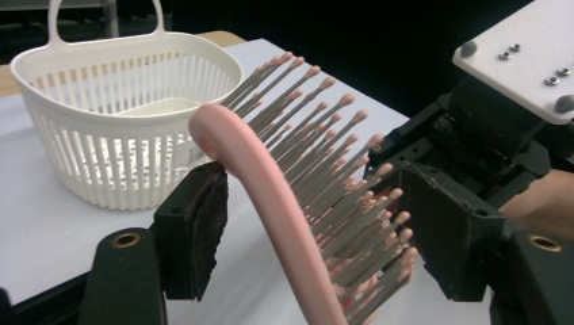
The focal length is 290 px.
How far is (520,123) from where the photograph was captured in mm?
135

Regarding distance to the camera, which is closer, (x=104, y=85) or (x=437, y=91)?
(x=104, y=85)

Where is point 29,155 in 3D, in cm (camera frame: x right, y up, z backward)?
(-22.7, 0.6, -25.7)

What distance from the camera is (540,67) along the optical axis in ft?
0.411

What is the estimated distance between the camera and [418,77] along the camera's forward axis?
3.896 feet

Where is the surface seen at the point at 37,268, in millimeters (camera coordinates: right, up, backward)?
(-167, -72, -195)

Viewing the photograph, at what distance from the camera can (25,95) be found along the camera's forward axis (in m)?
0.183

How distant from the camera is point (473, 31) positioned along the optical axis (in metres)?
1.031

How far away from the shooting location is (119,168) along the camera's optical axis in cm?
21.0

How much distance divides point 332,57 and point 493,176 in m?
1.276

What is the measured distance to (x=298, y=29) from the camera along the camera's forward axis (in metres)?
1.361

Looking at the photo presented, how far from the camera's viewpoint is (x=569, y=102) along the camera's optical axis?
112 millimetres

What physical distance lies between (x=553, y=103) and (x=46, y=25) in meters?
2.242

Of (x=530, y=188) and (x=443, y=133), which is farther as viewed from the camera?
(x=530, y=188)

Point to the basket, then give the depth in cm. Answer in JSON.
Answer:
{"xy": [102, 136], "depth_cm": 18.2}

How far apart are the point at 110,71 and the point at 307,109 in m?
0.268

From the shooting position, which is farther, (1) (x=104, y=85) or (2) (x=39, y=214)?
(1) (x=104, y=85)

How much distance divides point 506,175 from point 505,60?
0.064 meters
